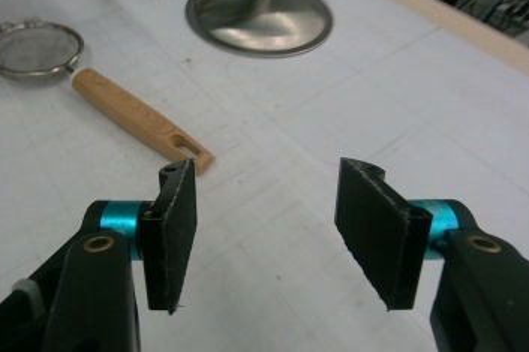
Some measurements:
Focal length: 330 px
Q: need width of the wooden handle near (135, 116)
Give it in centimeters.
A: 2 cm
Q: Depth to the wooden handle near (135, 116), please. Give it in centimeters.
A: 22 cm
